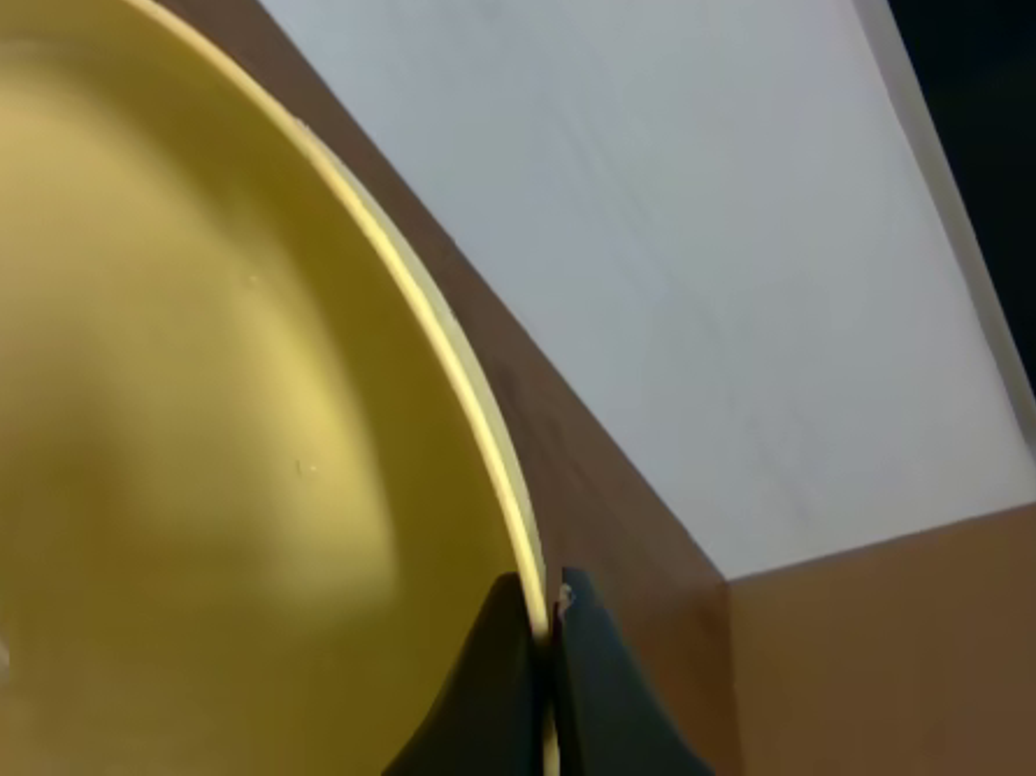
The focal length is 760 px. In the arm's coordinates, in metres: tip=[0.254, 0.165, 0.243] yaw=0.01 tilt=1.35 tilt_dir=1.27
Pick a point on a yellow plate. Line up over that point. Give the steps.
Yellow plate: at (161, 523)
Where the gripper would land: (151, 737)
Gap right in the picture ≈ -0.019 m
Gap up in the picture ≈ 0.027 m
Picture right, in the arm's axes = (cos(yaw), sin(yaw)) = (cos(0.01), sin(0.01)) = (1.000, 0.010)
Picture up, in the arm's axes = (-sin(yaw), cos(yaw)) = (-0.010, 1.000)
Move = gap right × picture right + gap up × picture up = -0.019 × (1.000, 0.010) + 0.027 × (-0.010, 1.000) = (-0.019, 0.027) m
Target = tip + move = (0.254, 0.165) + (-0.019, 0.027) = (0.235, 0.192) m
Length of the move = √((-0.019)² + 0.027²) = 0.033 m
Lined up to begin with (within 0.02 m)? 0.033 ≥ 0.02, so no
